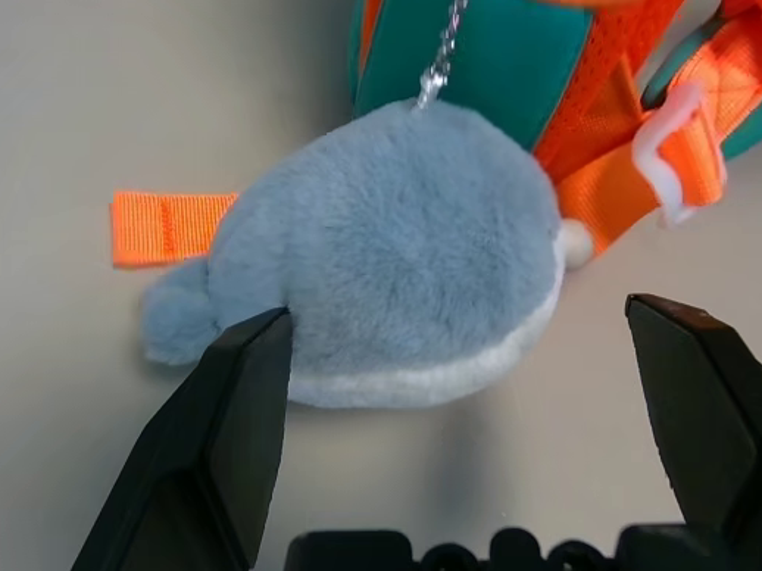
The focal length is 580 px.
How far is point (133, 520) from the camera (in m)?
0.069
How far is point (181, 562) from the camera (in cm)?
7.7
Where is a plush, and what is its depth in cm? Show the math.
Position in the image: (411, 239)
Opposite edges: (260, 180), (478, 388)
Apparent size = √((478 − 260)² + (388 − 180)²) = 301 px
Actual size ≈ 6.6 cm
Distance from the camera = focal length × actual size / apparent size = 580 × 6.6 / 301 = 12.7 cm
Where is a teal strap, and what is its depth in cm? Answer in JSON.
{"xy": [518, 50], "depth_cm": 14.2}
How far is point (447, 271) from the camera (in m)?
0.119
